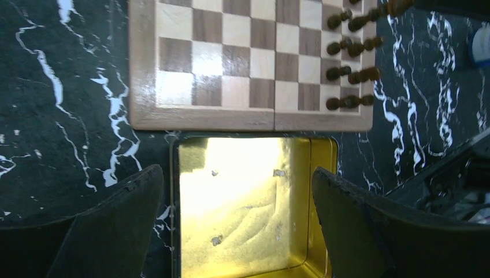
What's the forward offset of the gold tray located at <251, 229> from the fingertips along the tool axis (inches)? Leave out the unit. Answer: 1.0
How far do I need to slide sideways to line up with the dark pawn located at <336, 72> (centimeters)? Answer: right: 10.9
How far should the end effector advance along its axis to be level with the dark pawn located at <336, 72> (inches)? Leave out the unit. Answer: 6.1
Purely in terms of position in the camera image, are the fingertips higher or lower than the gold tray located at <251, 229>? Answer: Higher.
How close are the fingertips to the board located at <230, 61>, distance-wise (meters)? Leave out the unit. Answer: 0.140
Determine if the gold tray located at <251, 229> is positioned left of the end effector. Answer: No.
